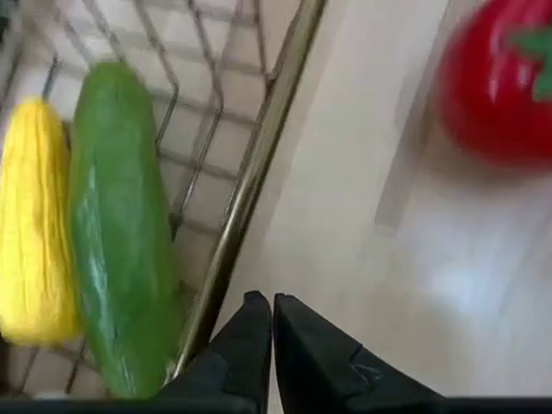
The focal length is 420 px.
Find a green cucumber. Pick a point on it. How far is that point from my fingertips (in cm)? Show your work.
Where the fingertips would meet: pixel (272, 311), depth ≈ 11.0 cm
Green cucumber: pixel (121, 231), depth ≈ 17.2 cm
Forward = object depth - fingertip depth = 17.2 - 11.0 = 6.2 cm
Right of the fingertips ≈ -5.6 cm
Down from the fingertips ≈ -2.2 cm
Straight-line distance = √(forward² + right² + down²) = √(6.2² + (-5.6)² + (-2.2)²) = 8.6 cm
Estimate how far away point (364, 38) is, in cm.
20.2
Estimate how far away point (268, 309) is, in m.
0.096
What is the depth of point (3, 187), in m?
0.190
